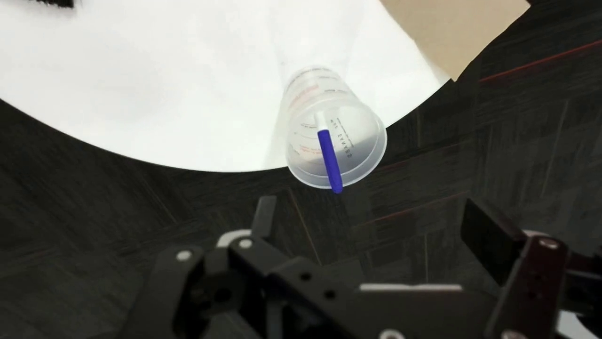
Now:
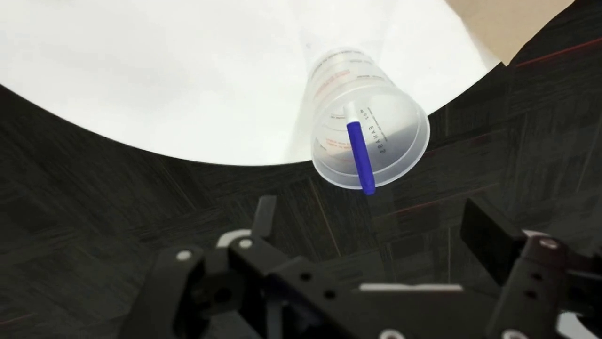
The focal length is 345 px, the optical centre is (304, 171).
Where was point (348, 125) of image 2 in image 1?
[318, 133]
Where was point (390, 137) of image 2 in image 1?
[356, 143]
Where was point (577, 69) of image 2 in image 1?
[535, 83]
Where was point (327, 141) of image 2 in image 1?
[301, 147]
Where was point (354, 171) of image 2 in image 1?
[325, 173]
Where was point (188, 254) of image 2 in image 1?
on the gripper
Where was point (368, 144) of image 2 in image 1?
[336, 149]
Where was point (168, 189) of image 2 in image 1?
[148, 201]
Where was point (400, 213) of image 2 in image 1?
[378, 221]
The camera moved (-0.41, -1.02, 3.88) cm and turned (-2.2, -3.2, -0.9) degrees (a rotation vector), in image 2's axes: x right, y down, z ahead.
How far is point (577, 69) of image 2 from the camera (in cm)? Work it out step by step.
In image 1: (535, 83)
Lens distortion: small
Without the rotation = (535, 83) rotated by (2.2, 3.2, 0.9) degrees = (568, 69)
Parallax in x = 568 − 577 = -9 px, too small to triangulate
Depth ≈ 125.8 cm
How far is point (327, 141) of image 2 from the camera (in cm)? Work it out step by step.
In image 1: (301, 147)
Lens distortion: small
Without the rotation = (301, 147) rotated by (2.2, 3.2, 0.9) degrees = (321, 134)
Parallax in y = 134 − 141 = -7 px, too small to triangulate
Depth ≈ 28.4 cm
